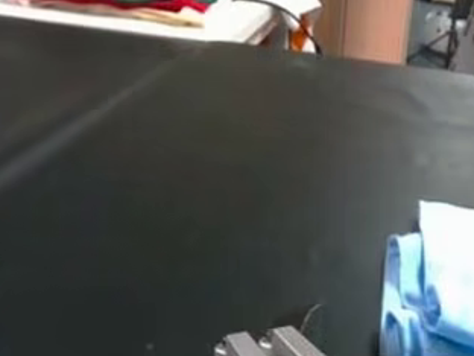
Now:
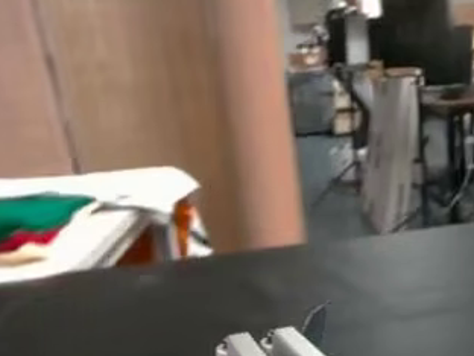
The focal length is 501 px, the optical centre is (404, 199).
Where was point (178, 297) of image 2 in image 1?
[338, 87]
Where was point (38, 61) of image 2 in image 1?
out of view
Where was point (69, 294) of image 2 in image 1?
[234, 60]
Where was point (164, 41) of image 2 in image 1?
out of view
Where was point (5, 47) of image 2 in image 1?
out of view
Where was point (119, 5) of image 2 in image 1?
out of view
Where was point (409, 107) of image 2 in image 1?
out of view
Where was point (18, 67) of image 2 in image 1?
out of view
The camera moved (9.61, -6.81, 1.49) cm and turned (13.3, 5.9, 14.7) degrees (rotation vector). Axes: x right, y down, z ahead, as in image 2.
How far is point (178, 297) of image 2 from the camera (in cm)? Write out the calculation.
Same point in image 1: (338, 87)
Lens distortion: small
Corrected for the turn = (338, 87) rotated by (-13.3, -5.9, -14.7) degrees = (275, 230)
Shift in x = 275 − 178 = 97 px
Pixels from centre = 275 − 404 = -129 px
Depth = (focal length × move right − pixels from centre × move ahead) ÷ shift = (501 × 9.61 − (-129) × 1.49) ÷ 97 = (4814.61 − (-192.21)) ÷ 97 = 5006.82 ÷ 97 = 51.6 cm
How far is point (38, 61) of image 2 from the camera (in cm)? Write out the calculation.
Same point in image 1: out of view, so can't triangulate
Estimated depth ≈ 141.9 cm
